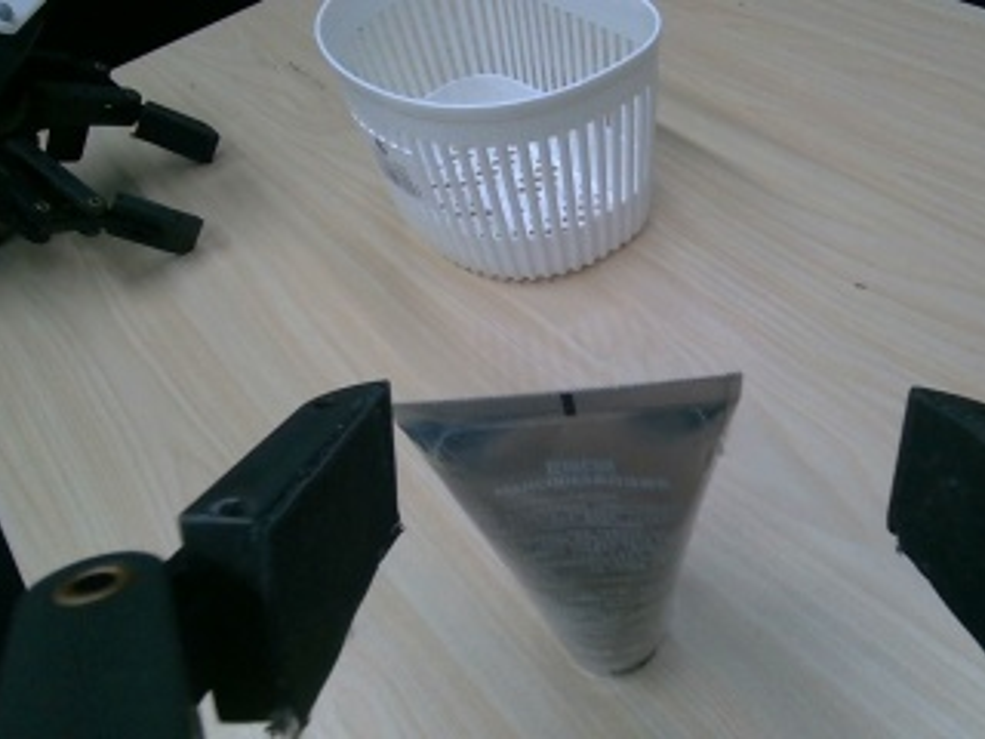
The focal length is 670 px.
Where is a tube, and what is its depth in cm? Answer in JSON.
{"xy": [577, 469], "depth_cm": 12.6}
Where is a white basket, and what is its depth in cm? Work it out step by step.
Pixel: (512, 164)
Opposite edges: (373, 140), (651, 140)
Span in the image = 651 − 373 = 278 px
Real span ≈ 11.8 cm
Depth = focal length × real span ÷ span in the image = 670 × 11.8 ÷ 278 = 28.4 cm
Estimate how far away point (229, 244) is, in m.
0.368
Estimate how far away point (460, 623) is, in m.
0.235
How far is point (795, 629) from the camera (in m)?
0.224
